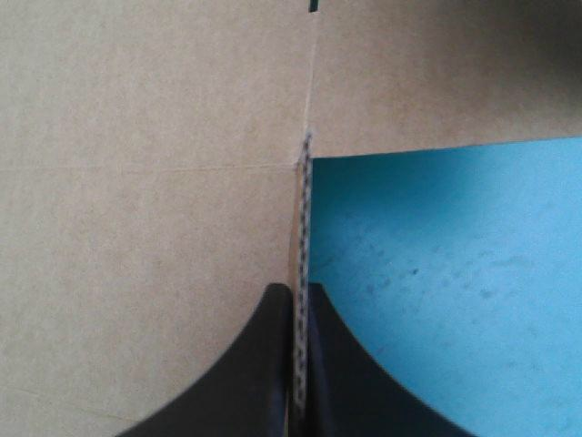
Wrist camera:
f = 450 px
<question>How far is the spot at pixel (336, 306) from me, looking through this camera, in millimeters?</question>
<answer>around 218 millimetres</answer>
<question>Ranking the spot at pixel (323, 324) and the spot at pixel (438, 276) by distance from the camera, which comes out farther?</question>
<answer>the spot at pixel (438, 276)</answer>
<question>how far away is the spot at pixel (565, 400) from the camera in this shot
Measure in millimeters.</question>
<answer>around 196 millimetres</answer>
